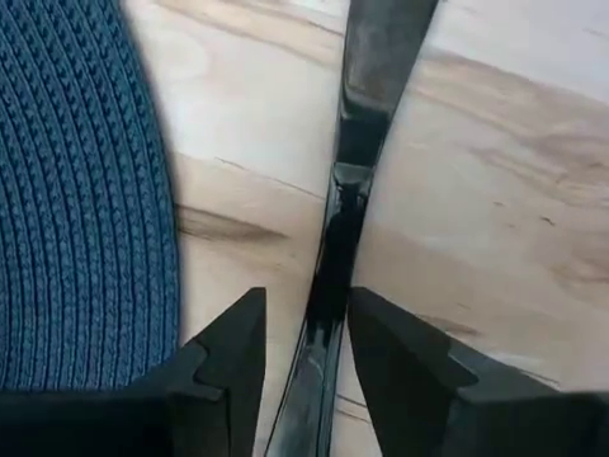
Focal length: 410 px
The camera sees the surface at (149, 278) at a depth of 12 centimeters.
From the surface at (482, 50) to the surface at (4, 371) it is 17 centimeters.
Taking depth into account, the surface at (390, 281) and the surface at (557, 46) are 7 centimeters apart.
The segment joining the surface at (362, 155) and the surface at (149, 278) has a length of 7 centimeters.
